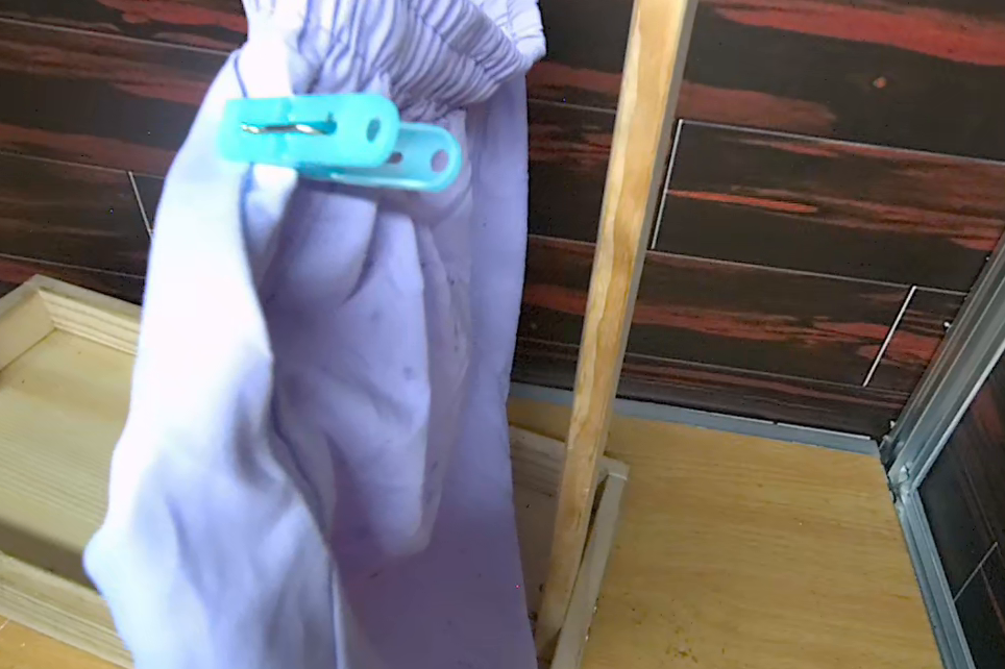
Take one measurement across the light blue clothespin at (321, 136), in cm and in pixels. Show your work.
Real span ~ 5.2 cm
Edge pixels: (220, 128), (461, 148)
Span in pixels = sqrt((461 - 220)**2 + (148 - 128)**2) = 242 px
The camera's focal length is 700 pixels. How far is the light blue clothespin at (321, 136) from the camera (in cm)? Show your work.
Distance = focal length * real span / span in pixels = 700 * 5.2 / 242 = 15.0 cm
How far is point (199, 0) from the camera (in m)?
0.513
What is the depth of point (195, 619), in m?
0.131
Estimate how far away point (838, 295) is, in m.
0.589
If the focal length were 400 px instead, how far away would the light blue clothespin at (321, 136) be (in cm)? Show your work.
Distance = focal length * real span / span in pixels = 400 * 5.2 / 242 = 8.6 cm
